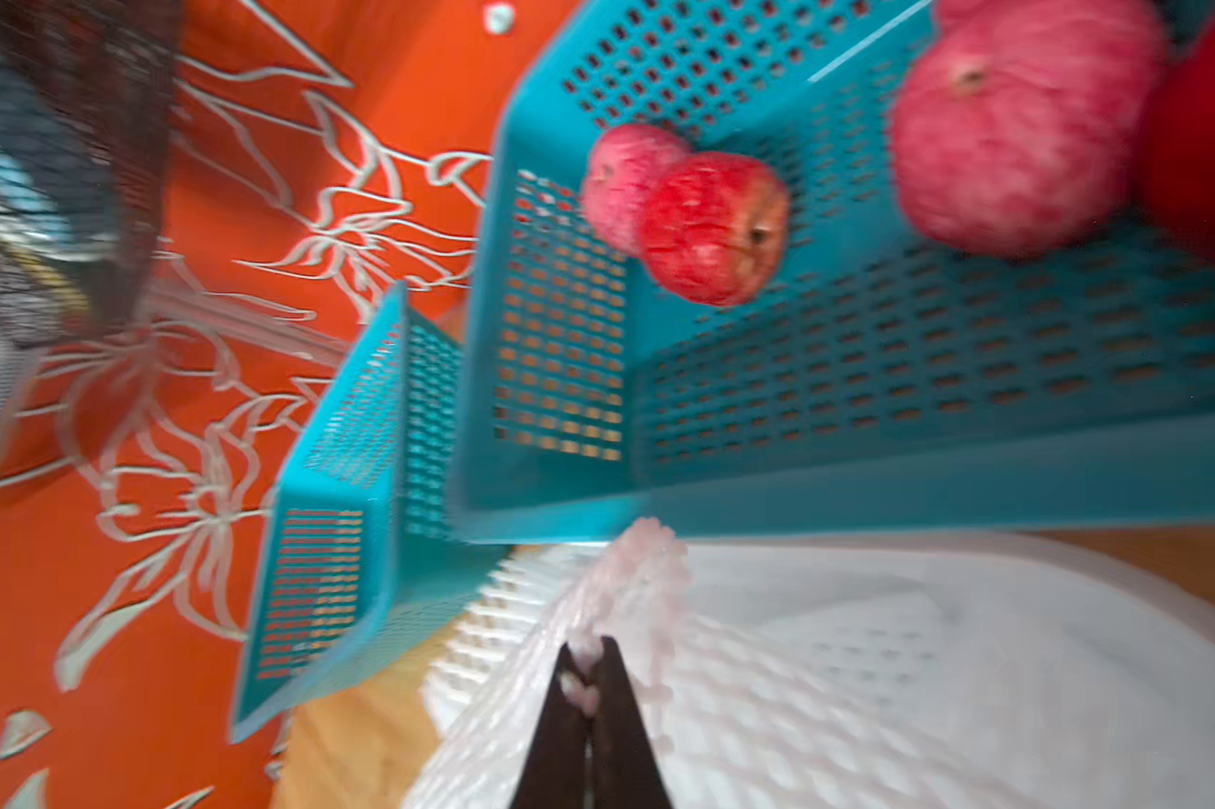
- Which is at a greater distance from the camera, the basket at 922,387 or the bare red apple at 717,212?
- the bare red apple
- Set the gripper width for the bare red apple at 717,212: how wide is it?
- ~68 mm
- how far is it the bare red apple at 717,212 to the basket at 922,387
- ~105 mm
